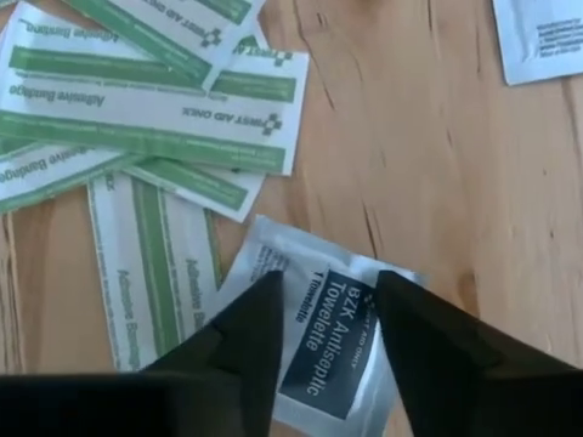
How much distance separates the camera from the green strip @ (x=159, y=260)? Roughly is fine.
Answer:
11 cm
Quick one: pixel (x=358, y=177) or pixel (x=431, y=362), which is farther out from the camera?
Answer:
Pixel (x=358, y=177)
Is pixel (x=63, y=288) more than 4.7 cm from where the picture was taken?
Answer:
Yes
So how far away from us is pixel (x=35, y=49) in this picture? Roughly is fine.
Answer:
10 cm
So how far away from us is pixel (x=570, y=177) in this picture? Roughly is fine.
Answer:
10 cm
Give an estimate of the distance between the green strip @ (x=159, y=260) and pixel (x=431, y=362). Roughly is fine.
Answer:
7 cm
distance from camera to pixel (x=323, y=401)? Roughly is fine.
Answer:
10 cm
